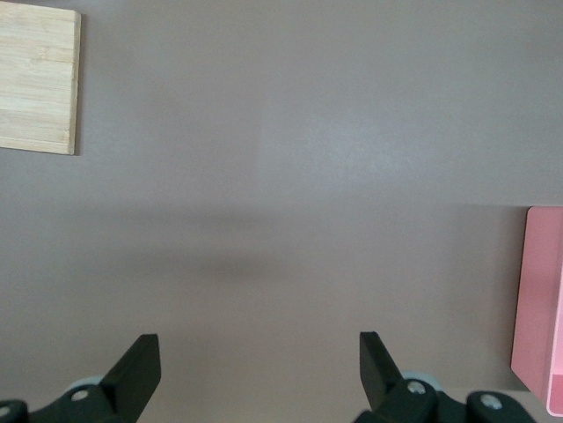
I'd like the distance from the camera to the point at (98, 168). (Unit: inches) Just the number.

23.9

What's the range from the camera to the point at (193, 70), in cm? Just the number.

58.3

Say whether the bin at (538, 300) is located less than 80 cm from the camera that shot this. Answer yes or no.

Yes

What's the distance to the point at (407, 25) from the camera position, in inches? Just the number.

22.1

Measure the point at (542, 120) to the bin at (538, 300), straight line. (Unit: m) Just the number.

0.298

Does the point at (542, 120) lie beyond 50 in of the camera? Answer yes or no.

No

